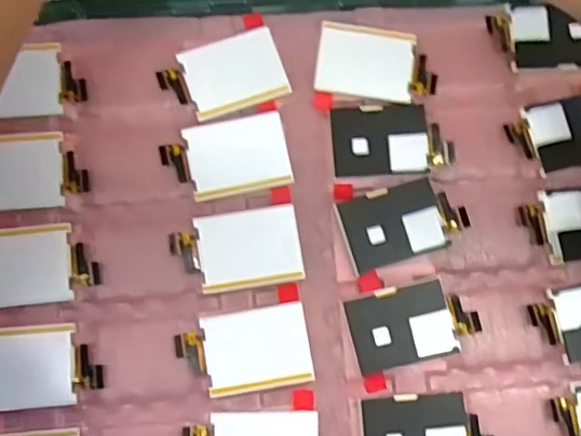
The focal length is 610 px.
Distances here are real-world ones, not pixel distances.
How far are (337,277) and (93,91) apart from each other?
0.143 metres

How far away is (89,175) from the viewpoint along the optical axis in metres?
0.279

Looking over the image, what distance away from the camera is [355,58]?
29.4cm

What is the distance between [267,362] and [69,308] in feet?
0.299

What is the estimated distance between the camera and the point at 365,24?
0.298m

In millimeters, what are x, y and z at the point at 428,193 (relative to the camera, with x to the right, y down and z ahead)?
(65, -11, 285)

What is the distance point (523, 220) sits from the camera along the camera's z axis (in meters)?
0.288

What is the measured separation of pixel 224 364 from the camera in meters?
0.270

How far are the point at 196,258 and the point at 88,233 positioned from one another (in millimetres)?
50

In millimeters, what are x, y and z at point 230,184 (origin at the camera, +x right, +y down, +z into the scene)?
(-28, -16, 281)

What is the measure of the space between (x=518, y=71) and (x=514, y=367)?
143 mm

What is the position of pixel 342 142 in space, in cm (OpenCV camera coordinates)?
(2.5, -3.5, 28.6)

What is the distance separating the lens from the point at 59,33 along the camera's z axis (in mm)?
289

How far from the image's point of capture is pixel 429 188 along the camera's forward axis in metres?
0.285

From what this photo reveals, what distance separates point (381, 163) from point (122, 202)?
122mm

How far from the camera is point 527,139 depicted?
0.292 meters

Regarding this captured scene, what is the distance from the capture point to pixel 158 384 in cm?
26.8

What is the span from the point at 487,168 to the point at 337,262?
0.284ft
